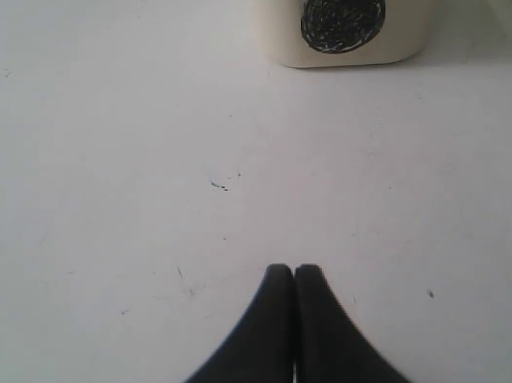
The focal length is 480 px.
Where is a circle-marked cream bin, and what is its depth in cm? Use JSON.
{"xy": [351, 13], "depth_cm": 38.2}
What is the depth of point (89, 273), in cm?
27.5
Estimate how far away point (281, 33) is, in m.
0.402
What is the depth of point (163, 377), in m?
0.229
